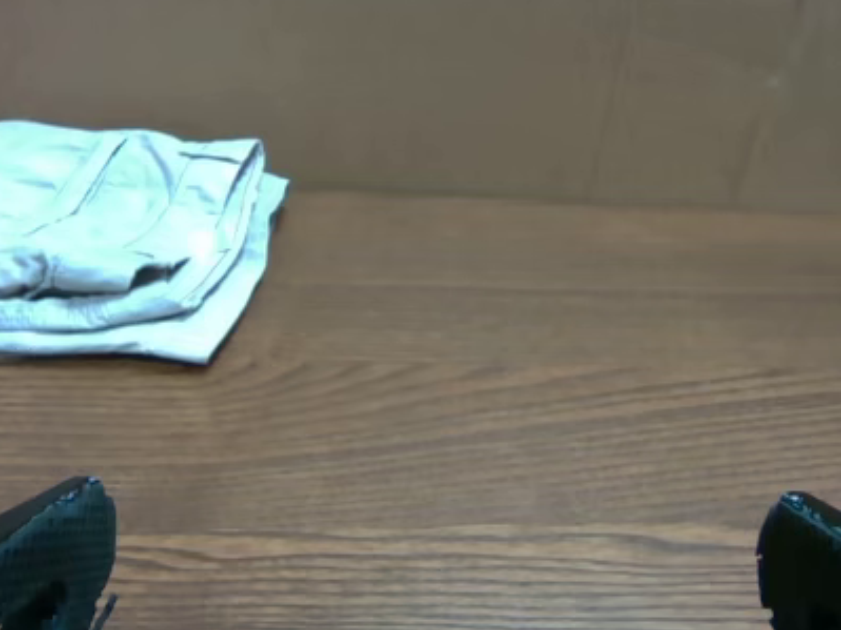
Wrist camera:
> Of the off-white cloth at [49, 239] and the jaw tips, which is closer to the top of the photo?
The off-white cloth at [49, 239].
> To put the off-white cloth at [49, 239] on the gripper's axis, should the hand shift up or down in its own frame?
Down.
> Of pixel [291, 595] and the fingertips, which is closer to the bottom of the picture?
Pixel [291, 595].
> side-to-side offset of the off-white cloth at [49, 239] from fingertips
240 mm left.
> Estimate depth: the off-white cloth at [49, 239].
415 mm.
